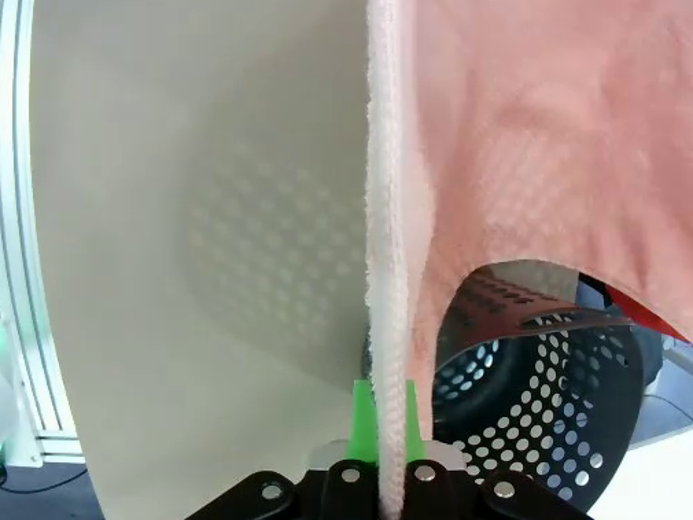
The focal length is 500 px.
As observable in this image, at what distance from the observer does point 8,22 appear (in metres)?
0.48

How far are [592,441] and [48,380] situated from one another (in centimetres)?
69.3

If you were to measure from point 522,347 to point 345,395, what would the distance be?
213 millimetres

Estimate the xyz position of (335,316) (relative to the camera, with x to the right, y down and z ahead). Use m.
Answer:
(-0.011, 0.058, 0.511)

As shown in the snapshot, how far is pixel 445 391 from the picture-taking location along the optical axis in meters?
0.56

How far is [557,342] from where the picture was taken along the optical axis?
19.37 inches

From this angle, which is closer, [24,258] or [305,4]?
[305,4]

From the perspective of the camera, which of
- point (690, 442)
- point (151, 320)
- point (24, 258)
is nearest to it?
point (151, 320)

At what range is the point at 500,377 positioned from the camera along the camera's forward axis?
0.57 m

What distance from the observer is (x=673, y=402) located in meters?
1.82

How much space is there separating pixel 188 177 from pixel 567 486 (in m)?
0.48

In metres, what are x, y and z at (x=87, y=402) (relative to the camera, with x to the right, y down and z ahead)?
(-0.288, 0.154, 0.482)

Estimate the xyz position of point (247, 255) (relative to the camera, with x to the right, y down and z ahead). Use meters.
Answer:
(-0.096, -0.004, 0.478)

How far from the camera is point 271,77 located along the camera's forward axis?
44.1cm

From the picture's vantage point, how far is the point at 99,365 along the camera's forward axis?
0.47 m

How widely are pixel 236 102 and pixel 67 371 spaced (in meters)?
0.33

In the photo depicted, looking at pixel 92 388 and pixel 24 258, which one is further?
pixel 24 258

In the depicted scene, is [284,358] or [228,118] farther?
[284,358]

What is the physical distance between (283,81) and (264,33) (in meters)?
0.05

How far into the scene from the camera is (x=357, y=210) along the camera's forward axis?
48.7 cm

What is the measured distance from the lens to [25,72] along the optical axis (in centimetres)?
50.5

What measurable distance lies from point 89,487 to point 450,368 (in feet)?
5.24

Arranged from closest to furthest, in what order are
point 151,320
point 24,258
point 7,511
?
1. point 151,320
2. point 24,258
3. point 7,511
